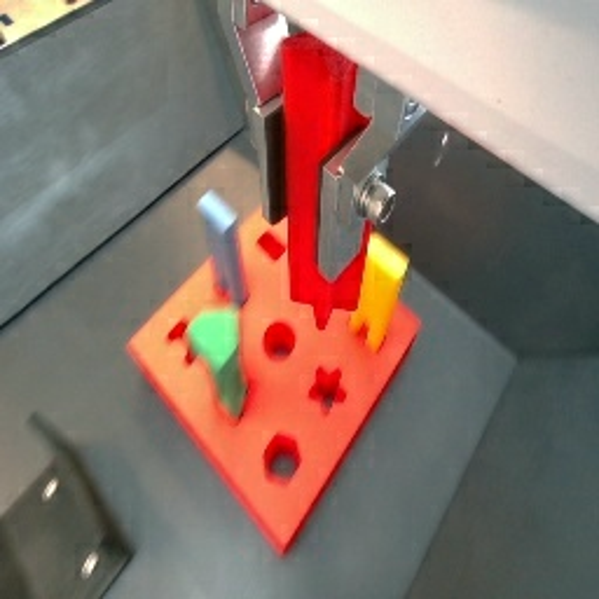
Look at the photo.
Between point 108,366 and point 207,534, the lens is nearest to point 207,534.
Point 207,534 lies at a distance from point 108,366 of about 0.196m.
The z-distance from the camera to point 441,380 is 0.435m.
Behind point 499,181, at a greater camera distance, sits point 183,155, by 0.209m.
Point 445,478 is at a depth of 0.387m.
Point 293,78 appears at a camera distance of 0.116m.
